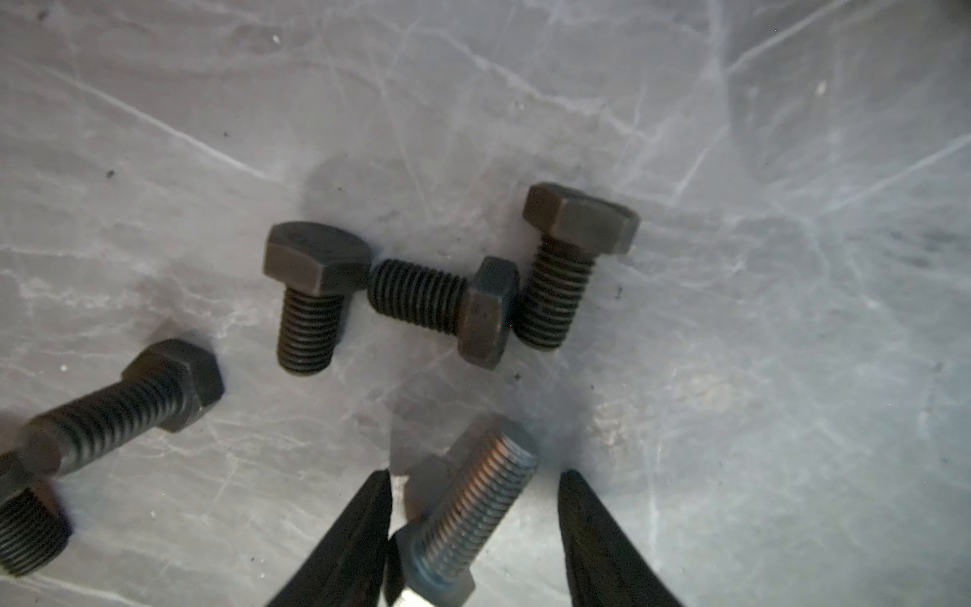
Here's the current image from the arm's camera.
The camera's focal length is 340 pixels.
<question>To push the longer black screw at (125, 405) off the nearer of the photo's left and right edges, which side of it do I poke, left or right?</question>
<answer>Right.</answer>
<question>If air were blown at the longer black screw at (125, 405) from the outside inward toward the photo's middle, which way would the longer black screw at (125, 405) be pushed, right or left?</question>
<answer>Right.</answer>
